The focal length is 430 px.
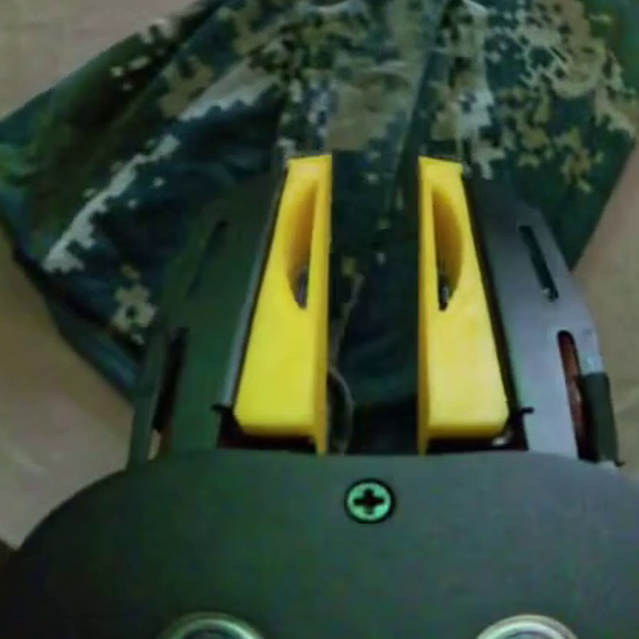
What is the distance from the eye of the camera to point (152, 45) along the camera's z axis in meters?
0.19

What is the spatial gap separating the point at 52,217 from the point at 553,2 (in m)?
0.35

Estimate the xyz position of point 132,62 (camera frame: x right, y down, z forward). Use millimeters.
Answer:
(-103, -124, 186)

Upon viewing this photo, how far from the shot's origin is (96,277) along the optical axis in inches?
8.18

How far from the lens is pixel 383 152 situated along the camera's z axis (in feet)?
0.69

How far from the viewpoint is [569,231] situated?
0.24 m

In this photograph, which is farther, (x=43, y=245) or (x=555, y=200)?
(x=555, y=200)

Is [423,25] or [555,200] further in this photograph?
[555,200]

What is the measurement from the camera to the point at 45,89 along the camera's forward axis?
20.0cm

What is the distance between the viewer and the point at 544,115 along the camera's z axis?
22.5cm

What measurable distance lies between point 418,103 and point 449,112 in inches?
0.77

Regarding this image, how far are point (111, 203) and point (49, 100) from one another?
0.07 meters

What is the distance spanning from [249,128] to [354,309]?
0.11 m

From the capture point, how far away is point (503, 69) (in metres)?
0.22

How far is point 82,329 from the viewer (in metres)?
0.21

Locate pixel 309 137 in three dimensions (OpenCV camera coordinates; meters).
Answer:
(-0.006, -0.091, 0.205)

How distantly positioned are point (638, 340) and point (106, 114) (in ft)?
1.23

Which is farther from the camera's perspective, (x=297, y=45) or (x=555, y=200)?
(x=555, y=200)

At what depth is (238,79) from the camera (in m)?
0.20

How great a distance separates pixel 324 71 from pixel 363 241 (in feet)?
0.31

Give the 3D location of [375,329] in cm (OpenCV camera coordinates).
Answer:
(2.9, 0.6, 22.9)
